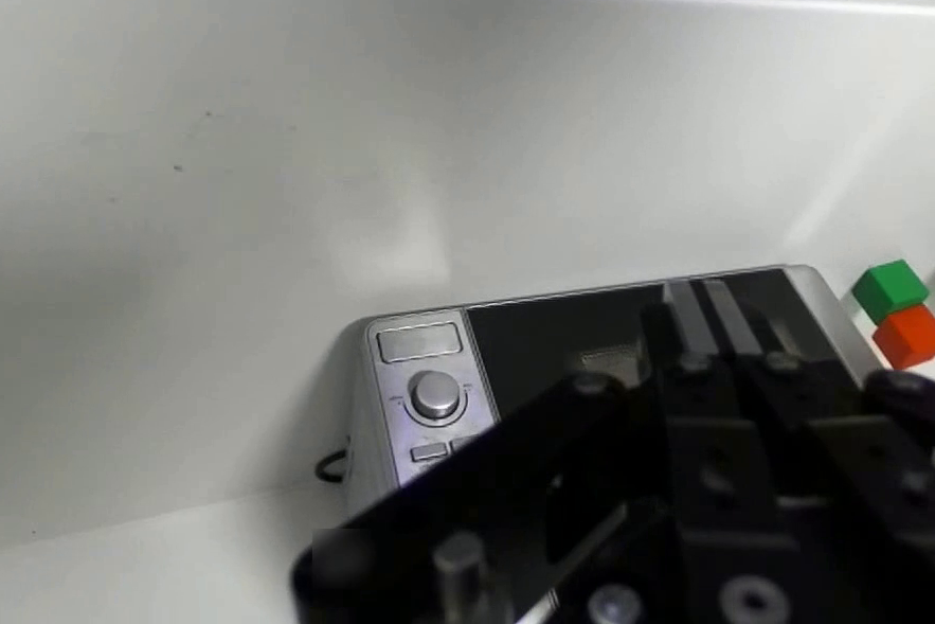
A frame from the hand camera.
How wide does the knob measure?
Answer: 4cm
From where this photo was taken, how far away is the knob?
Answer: 50cm
